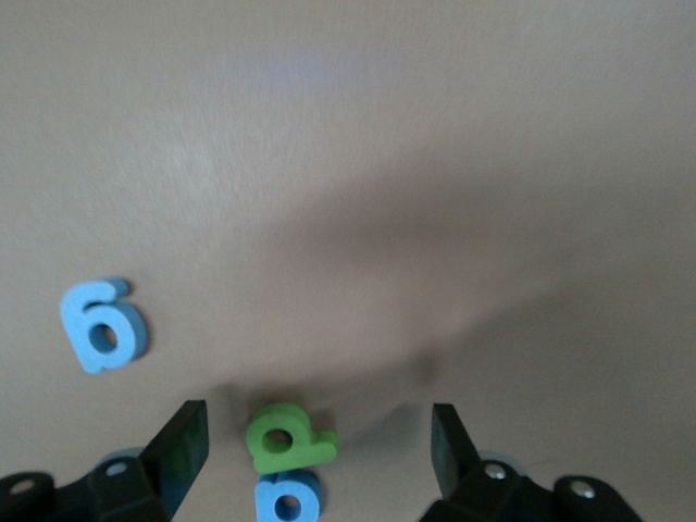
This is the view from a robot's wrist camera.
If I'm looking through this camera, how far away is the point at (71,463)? 170mm.
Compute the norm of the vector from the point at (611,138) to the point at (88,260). 194mm.
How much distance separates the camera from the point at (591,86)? 143mm.
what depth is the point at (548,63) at 142mm.
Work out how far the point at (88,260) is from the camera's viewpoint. 157mm.
